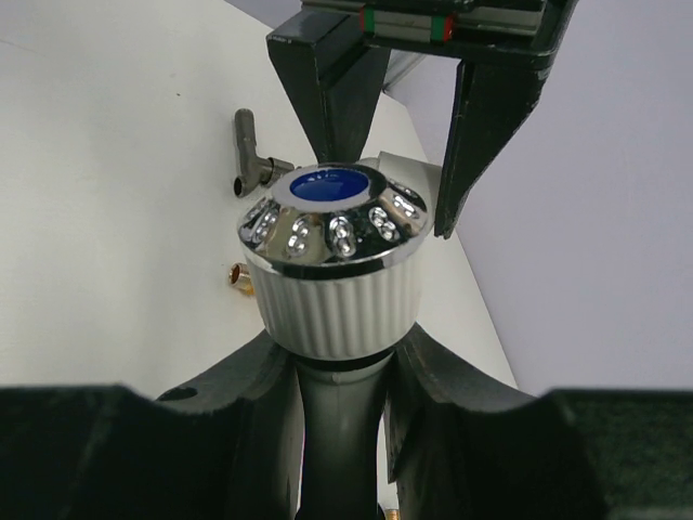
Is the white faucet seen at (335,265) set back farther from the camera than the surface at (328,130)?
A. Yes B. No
B
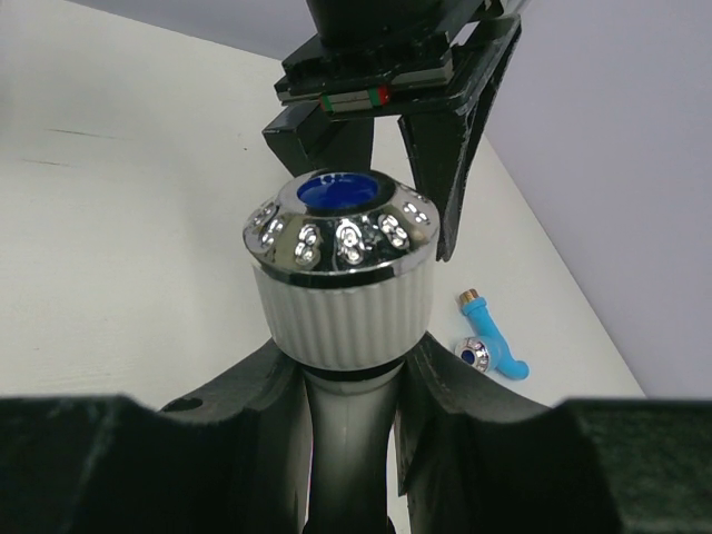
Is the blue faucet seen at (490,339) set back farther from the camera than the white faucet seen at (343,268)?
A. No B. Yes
B
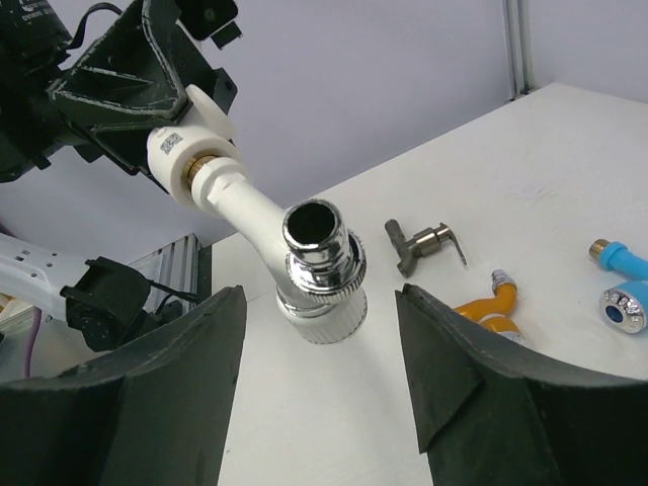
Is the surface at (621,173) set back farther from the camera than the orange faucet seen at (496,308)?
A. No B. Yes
B
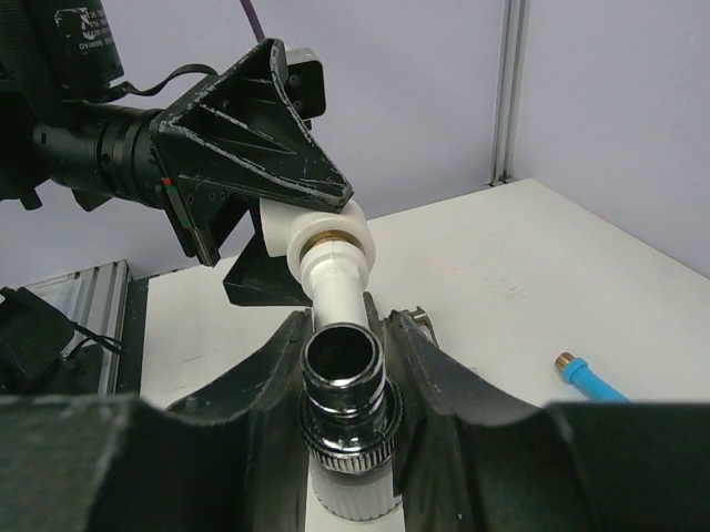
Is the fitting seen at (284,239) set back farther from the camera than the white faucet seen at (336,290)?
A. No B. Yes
B
